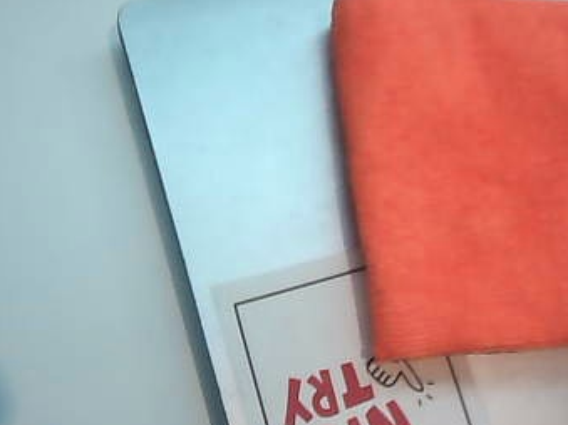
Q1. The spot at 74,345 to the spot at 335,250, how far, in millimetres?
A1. 111 millimeters

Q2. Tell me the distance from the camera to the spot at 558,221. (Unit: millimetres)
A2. 303 millimeters

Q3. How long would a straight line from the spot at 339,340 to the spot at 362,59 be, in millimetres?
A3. 112 millimeters

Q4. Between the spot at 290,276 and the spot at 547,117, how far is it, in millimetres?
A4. 126 millimeters

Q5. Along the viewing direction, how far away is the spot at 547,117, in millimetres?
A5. 314 millimeters

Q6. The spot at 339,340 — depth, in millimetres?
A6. 296 millimeters

